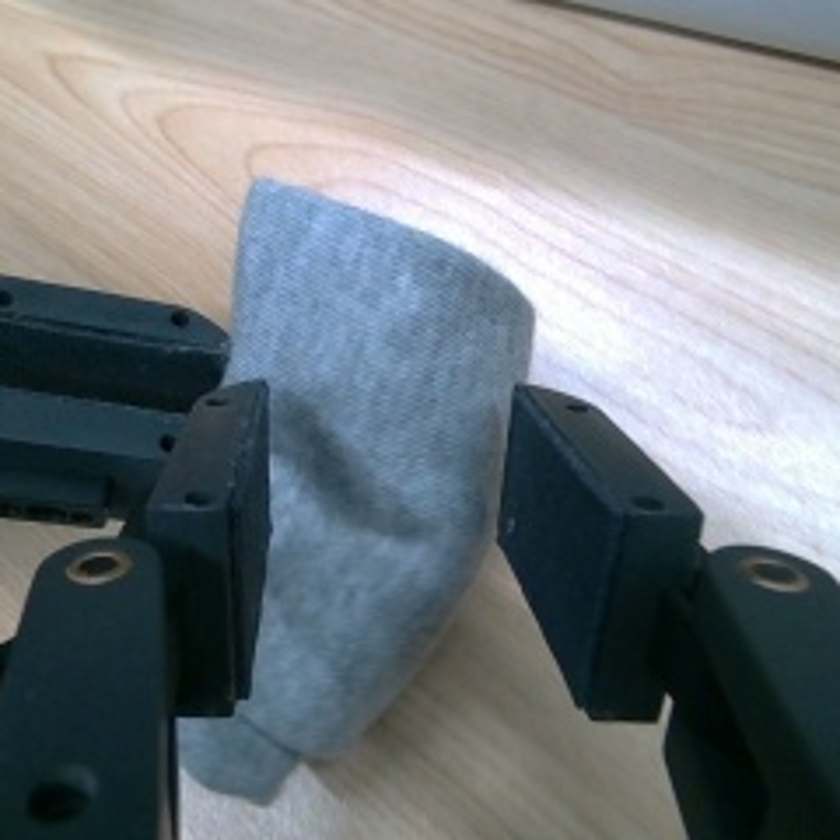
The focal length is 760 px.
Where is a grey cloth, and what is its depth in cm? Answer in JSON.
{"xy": [379, 323], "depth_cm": 9.0}
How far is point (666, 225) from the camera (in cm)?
14.8
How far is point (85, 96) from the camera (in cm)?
20.2
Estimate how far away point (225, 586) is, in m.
0.069
